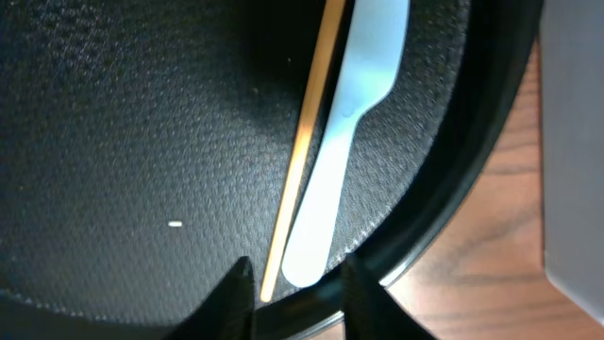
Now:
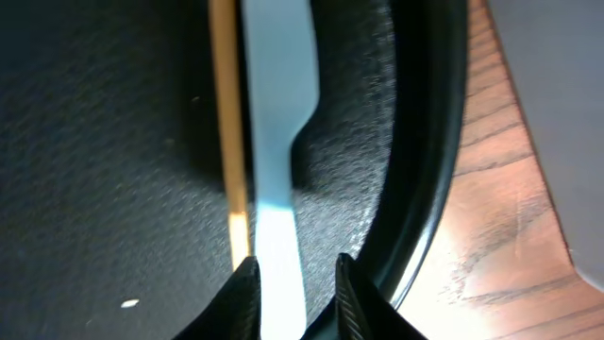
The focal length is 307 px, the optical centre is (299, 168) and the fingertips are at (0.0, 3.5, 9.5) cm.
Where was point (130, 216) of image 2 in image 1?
[200, 148]
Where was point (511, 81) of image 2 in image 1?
[540, 109]
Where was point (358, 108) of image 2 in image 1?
[418, 100]
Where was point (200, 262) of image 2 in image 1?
[248, 200]
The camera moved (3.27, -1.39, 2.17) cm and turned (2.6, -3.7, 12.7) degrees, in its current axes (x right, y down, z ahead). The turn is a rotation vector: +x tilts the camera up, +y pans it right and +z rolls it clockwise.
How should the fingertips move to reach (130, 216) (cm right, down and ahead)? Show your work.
Same point in image 1: (200, 148)
Lens distortion: small
Without the rotation = (200, 148) rotated by (-2.6, 3.7, -12.7) degrees = (221, 182)
Disparity in x = 221 − 130 = 91 px
Pixels from centre = 221 − 299 = -78 px
Depth = (focal length × move right − pixels from centre × move ahead) ÷ disparity = (307 × 3.27 − (-78) × 2.17) ÷ 91 = (1003.89 − (-169.26)) ÷ 91 = 1173.15 ÷ 91 = 12.9 cm
Right of the camera = (x − centre x) × depth ÷ focal length = (130 − 299) × 12.9 ÷ 307 = -7.1 cm
Down from the camera = (y − centre y) × depth ÷ focal length = (216 − 168) × 12.9 ÷ 307 = 2.0 cm
Offset = (right, down, depth) − fingertips = (-7.1, 2.0, 12.9) − (0.0, 3.5, 9.5) = (-7.1, -1.5, 3.4) cm
Would the fingertips close on that exact spot? no
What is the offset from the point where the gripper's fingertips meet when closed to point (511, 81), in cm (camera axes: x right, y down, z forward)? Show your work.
Same point in image 1: (540, 109)
Lens distortion: small
Without the rotation = (540, 109) rotated by (-2.6, 3.7, -12.7) degrees = (552, 65)
Disparity in x = 552 − 511 = 41 px
Pixels from centre = 552 − 299 = 253 px
Depth = (focal length × move right − pixels from centre × move ahead) ÷ disparity = (307 × 3.27 − 253 × 2.17) ÷ 41 = (1003.89 − 549.01) ÷ 41 = 454.88 ÷ 41 = 11.1 cm
Right of the camera = (x − centre x) × depth ÷ focal length = (511 − 299) × 11.1 ÷ 307 = 7.7 cm
Down from the camera = (y − centre y) × depth ÷ focal length = (81 − 168) × 11.1 ÷ 307 = -3.1 cm
Offset = (right, down, depth) − fingertips = (7.7, -3.1, 11.1) − (0.0, 3.5, 9.5) = (7.7, -6.6, 1.6) cm
Would the fingertips close on that exact spot? no
